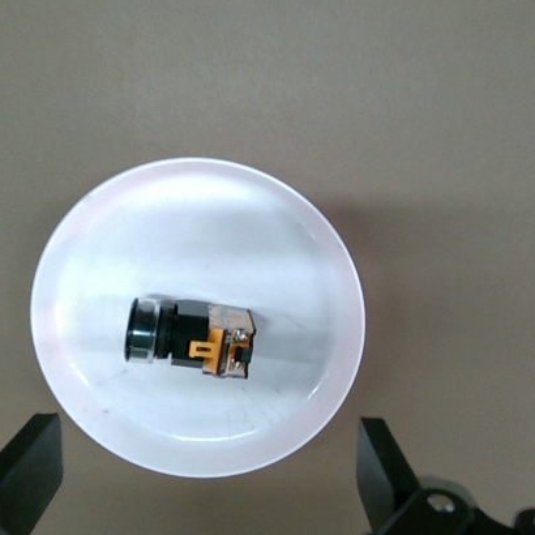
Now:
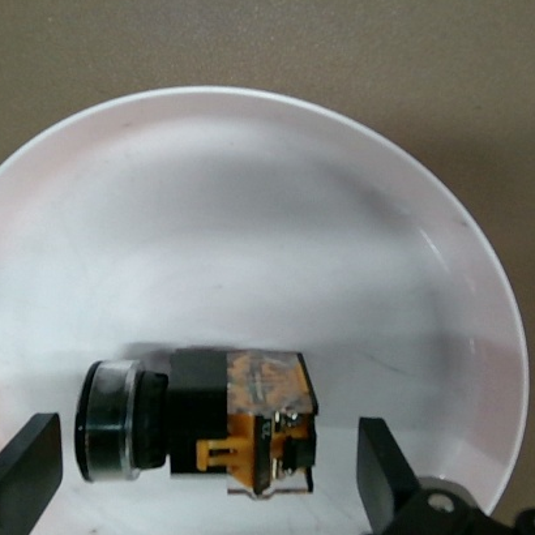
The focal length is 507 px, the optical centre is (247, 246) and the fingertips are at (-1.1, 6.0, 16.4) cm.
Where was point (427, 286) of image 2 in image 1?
[321, 280]
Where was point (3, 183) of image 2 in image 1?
[100, 194]
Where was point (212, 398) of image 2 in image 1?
[201, 319]
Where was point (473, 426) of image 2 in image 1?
[337, 358]
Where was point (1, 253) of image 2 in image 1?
[85, 232]
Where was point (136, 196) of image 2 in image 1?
[169, 210]
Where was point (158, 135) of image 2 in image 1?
[187, 179]
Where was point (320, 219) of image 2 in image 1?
[269, 236]
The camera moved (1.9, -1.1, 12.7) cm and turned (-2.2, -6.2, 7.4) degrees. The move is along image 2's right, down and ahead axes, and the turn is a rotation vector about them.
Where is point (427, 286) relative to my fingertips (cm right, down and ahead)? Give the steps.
Match in image 1: (321, 280)
Lens distortion: small
With the camera's turn undone = (321, 280) rotated by (2.2, 6.2, -7.4) degrees = (380, 247)
Parallax in x = 380 − 427 = -47 px
Pixels from centre = 380 − 247 = 133 px
Depth = (focal length × move right − pixels from centre × move ahead) ÷ parallax = (507 × 1.9 − 133 × 12.7) ÷ (-47) = (963.3 − 1689.1) ÷ (-47) = -725.8 ÷ (-47) = 15.4 cm
Right of the camera = (x − centre x) × depth ÷ focal length = (427 − 247) × 15.4 ÷ 507 = 5.5 cm
Down from the camera = (y − centre y) × depth ÷ focal length = (286 − 246) × 15.4 ÷ 507 = 1.2 cm
Offset = (right, down, depth) − fingertips = (5.5, 1.2, 15.4) − (-1.1, 6.0, 16.4) = (6.6, -4.8, -1.0) cm
Between the fingers? no
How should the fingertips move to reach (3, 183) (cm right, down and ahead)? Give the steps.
Match in image 1: (100, 194)
Lens distortion: small
With the camera's turn undone = (100, 194) rotated by (2.2, 6.2, -7.4) degrees = (151, 191)
Parallax in x = 151 − 3 = 148 px
Pixels from centre = 151 − 247 = -96 px
Depth = (focal length × move right − pixels from centre × move ahead) ÷ parallax = (507 × 1.9 − (-96) × 12.7) ÷ 148 = (963.3 − (-1219.2)) ÷ 148 = 2182.5 ÷ 148 = 14.7 cm
Right of the camera = (x − centre x) × depth ÷ focal length = (3 − 247) × 14.7 ÷ 507 = -7.1 cm
Down from the camera = (y − centre y) × depth ÷ focal length = (183 − 246) × 14.7 ÷ 507 = -1.8 cm
Offset = (right, down, depth) − fingertips = (-7.1, -1.8, 14.7) − (-1.1, 6.0, 16.4) = (-6.0, -7.8, -1.7) cm
Between the fingers? no
